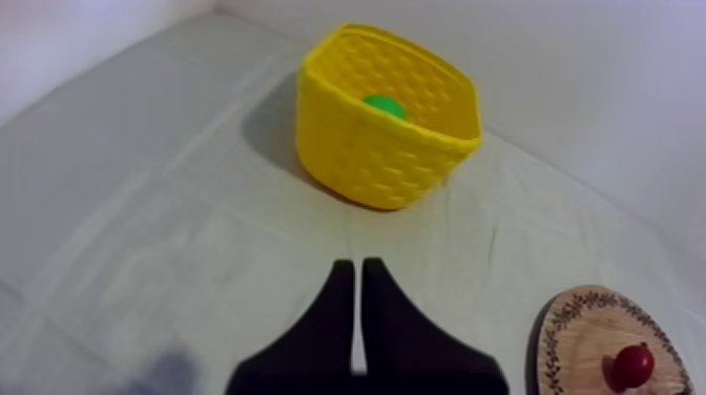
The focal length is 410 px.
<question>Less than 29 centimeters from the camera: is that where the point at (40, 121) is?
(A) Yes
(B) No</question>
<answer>B</answer>
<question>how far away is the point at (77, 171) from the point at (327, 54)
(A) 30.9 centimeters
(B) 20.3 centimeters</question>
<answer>A</answer>
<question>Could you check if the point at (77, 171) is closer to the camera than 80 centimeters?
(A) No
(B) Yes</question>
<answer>B</answer>
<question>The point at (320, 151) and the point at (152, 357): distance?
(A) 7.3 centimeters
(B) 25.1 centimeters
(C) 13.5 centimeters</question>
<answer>B</answer>
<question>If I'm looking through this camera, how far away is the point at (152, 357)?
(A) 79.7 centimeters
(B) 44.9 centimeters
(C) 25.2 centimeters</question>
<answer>C</answer>
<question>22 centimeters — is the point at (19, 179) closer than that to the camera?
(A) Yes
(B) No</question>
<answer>B</answer>
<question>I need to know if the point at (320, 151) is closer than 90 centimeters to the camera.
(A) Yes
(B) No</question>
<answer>A</answer>
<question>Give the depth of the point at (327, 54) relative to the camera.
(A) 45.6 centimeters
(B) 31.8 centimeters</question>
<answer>A</answer>
